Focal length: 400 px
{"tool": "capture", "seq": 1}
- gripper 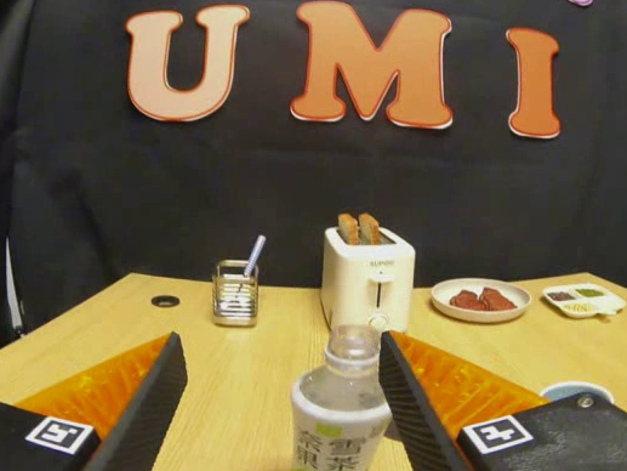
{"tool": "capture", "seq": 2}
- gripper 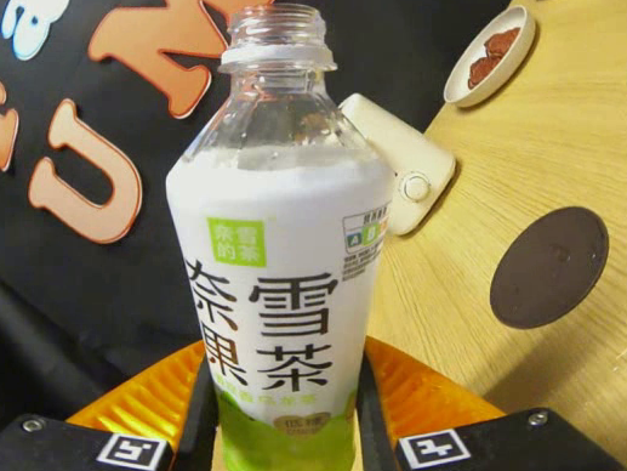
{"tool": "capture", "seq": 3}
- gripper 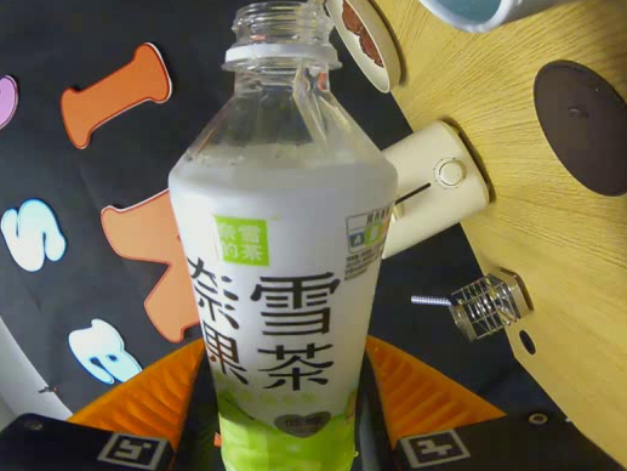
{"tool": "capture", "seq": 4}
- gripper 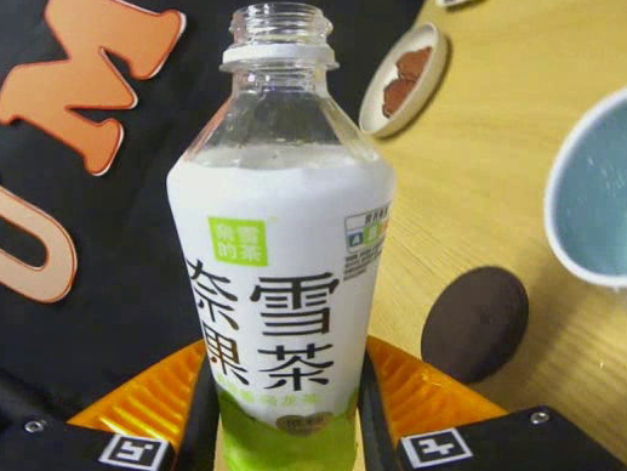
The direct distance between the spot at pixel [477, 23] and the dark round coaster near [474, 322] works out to forty centimetres.
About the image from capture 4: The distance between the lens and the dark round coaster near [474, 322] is twenty-two centimetres.
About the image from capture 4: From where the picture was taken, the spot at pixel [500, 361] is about nineteen centimetres away.
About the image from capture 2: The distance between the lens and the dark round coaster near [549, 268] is twenty centimetres.
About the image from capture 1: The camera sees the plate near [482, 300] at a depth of sixty-seven centimetres.
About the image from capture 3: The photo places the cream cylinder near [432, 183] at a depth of thirty-eight centimetres.
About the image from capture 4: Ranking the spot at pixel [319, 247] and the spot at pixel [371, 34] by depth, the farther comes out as the spot at pixel [371, 34].
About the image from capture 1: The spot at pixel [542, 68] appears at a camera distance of seventy-seven centimetres.
